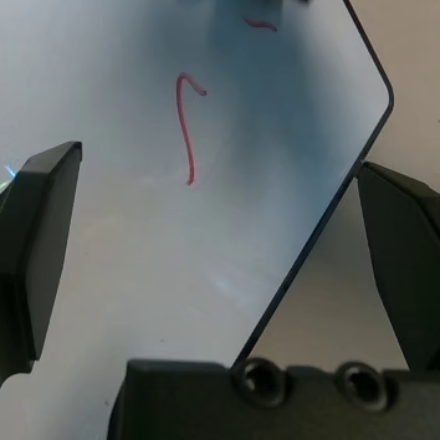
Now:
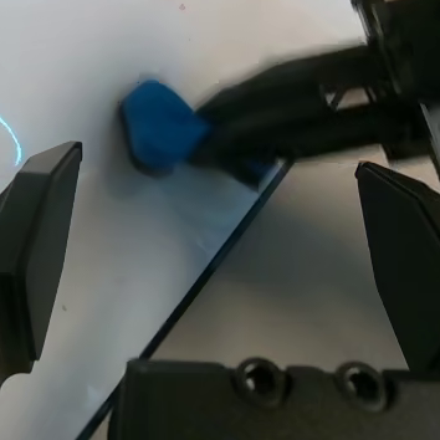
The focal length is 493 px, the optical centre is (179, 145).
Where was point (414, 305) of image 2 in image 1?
on the gripper
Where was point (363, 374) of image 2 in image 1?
on the gripper
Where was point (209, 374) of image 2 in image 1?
on the gripper
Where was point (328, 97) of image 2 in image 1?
moved
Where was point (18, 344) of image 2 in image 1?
on the gripper
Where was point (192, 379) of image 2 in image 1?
on the gripper
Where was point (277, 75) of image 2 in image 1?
moved
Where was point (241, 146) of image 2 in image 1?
moved
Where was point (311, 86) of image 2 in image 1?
moved
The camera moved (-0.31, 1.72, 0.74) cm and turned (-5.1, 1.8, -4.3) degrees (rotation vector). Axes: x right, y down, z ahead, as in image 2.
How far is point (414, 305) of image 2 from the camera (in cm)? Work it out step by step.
Same point in image 1: it moves with the camera, so can't triangulate
Depth ≈ 9.5 cm
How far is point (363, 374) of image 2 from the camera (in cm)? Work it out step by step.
Same point in image 1: it moves with the camera, so can't triangulate
Depth ≈ 6.1 cm
